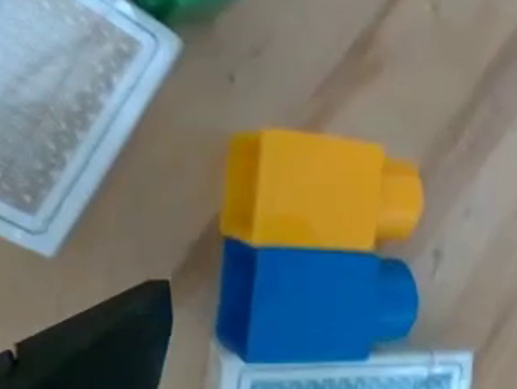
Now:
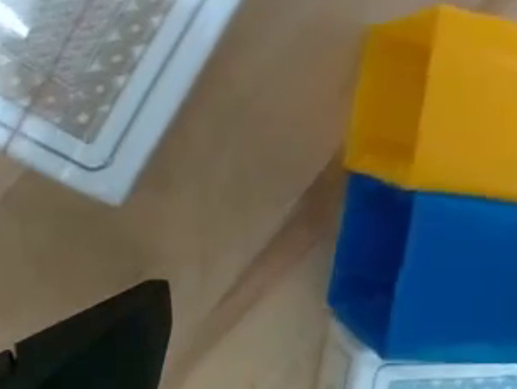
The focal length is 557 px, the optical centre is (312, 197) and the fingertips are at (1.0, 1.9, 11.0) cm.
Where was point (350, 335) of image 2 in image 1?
[223, 349]
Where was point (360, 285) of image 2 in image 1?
[228, 311]
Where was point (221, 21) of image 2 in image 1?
[125, 135]
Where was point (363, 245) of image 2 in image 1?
[231, 283]
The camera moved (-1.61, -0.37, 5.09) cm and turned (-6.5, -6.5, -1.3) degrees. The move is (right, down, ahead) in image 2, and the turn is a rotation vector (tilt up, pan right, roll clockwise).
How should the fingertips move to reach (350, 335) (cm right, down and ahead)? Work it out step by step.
Same point in image 1: (223, 349)
Lens distortion: small
With the camera's turn undone = (223, 349) rotated by (6.5, 6.5, 1.3) degrees = (286, 280)
Parallax in x = 286 - 350 = -64 px
Pixels from centre = 286 - 312 = -26 px
Depth = (focal length * move right - pixels from centre * move ahead) / parallax = (557 * (-1.61) - (-26) * 5.09) / (-64) = (-896.77 - (-132.34)) / (-64) = -764.43 / (-64) = 11.9 cm
Right of the camera = (x - centre x) * depth / focal length = (350 - 312) * 11.9 / 557 = 0.8 cm
Down from the camera = (y - centre y) * depth / focal length = (335 - 197) * 11.9 / 557 = 2.9 cm
From the fingertips = (right, down, depth) - fingertips = (0.8, 2.9, 11.9) - (1.0, 1.9, 11.0) = (-0.2, 1.0, 0.9) cm
Between the fingers? maybe
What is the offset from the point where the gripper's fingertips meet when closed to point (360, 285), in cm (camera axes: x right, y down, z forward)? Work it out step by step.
Same point in image 1: (228, 311)
Lens distortion: small
With the camera's turn undone = (228, 311) rotated by (6.5, 6.5, 1.3) degrees = (291, 244)
Parallax in x = 291 - 360 = -69 px
Pixels from centre = 291 - 312 = -21 px
Depth = (focal length * move right - pixels from centre * move ahead) / parallax = (557 * (-1.61) - (-21) * 5.09) / (-69) = (-896.77 - (-106.89)) / (-69) = -789.88 / (-69) = 11.4 cm
Right of the camera = (x - centre x) * depth / focal length = (360 - 312) * 11.4 / 557 = 1.0 cm
Down from the camera = (y - centre y) * depth / focal length = (285 - 197) * 11.4 / 557 = 1.8 cm
From the fingertips = (right, down, depth) - fingertips = (1.0, 1.8, 11.4) - (1.0, 1.9, 11.0) = (0.0, -0.1, 0.4) cm
Between the fingers? yes
